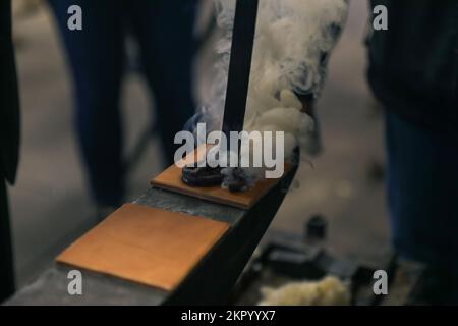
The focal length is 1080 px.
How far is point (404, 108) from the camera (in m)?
1.137
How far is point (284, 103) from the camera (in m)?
0.859
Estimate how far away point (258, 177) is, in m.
0.843
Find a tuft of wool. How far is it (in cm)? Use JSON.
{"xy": [307, 293], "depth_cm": 103.1}
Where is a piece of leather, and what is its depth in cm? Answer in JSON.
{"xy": [146, 245], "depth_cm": 75.4}
